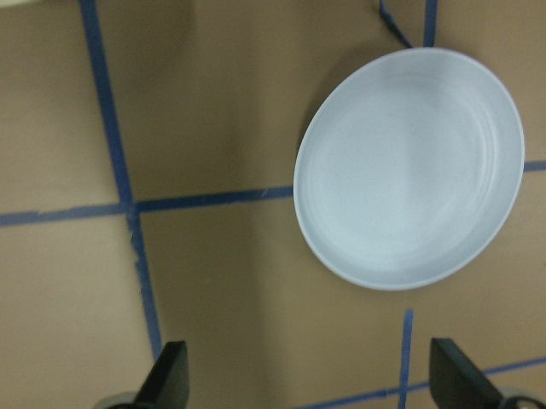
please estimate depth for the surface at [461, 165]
Depth: 36.4cm.
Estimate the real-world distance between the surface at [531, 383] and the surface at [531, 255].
Best guess: 17.0cm.
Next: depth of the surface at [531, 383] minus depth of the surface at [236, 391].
Looks like 6.2cm.
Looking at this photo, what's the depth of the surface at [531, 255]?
That's 41.2cm.
